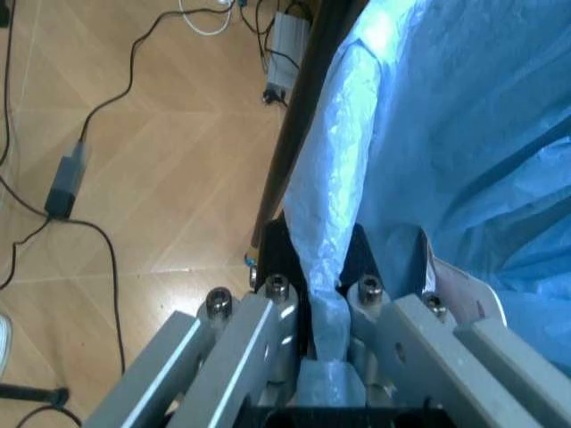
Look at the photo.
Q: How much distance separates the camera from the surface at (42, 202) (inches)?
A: About 31.3 inches
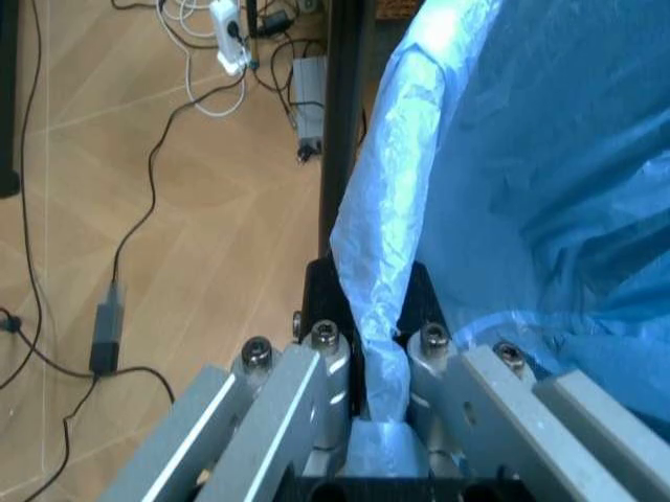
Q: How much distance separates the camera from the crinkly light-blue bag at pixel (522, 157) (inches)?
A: About 7.0 inches
